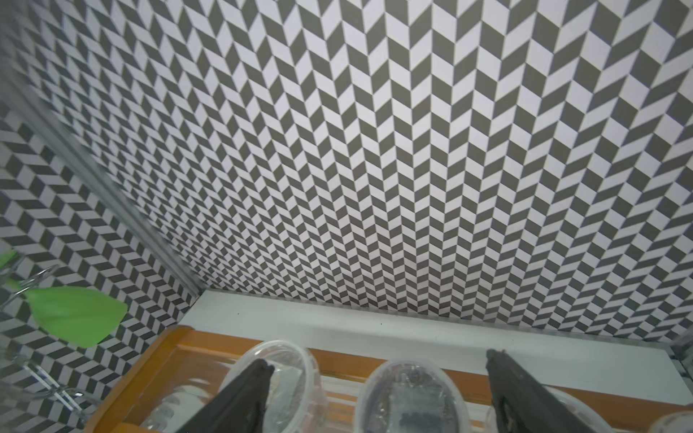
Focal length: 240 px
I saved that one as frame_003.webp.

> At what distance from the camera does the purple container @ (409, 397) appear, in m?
0.156 m
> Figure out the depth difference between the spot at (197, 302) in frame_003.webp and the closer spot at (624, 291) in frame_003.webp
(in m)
0.284 m
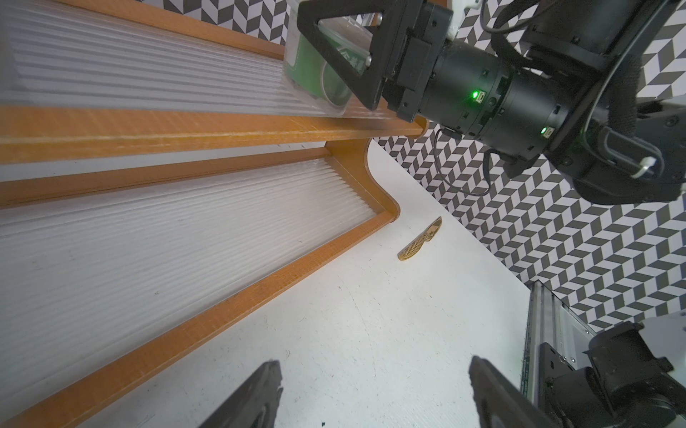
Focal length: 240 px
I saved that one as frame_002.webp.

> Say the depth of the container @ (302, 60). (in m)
0.184 m
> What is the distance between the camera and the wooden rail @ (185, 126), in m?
0.117 m
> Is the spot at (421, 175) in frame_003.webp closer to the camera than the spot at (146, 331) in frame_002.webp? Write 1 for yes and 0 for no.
0
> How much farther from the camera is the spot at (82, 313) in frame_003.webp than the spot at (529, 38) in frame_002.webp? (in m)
0.233 m
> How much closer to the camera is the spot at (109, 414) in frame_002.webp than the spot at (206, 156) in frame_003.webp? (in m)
0.276 m
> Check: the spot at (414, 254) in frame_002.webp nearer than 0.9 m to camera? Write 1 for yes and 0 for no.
1
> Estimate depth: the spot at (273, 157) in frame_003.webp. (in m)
0.401 m
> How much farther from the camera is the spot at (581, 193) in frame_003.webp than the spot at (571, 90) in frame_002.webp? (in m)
0.146 m
